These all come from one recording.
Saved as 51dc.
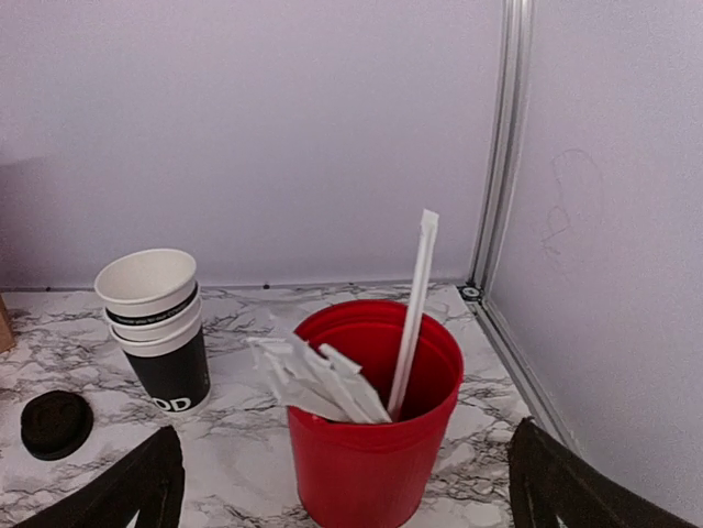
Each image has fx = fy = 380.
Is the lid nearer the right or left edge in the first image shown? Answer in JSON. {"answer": "left"}
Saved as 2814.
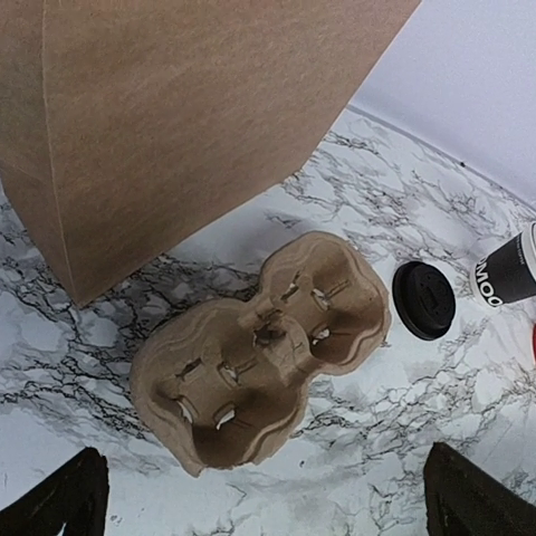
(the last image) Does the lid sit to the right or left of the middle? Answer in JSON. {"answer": "right"}
